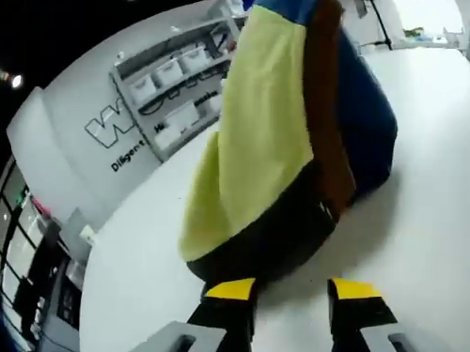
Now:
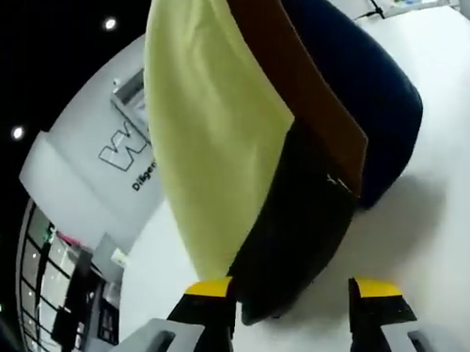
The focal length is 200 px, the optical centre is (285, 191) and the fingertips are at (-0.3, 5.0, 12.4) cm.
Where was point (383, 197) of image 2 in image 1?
[358, 201]
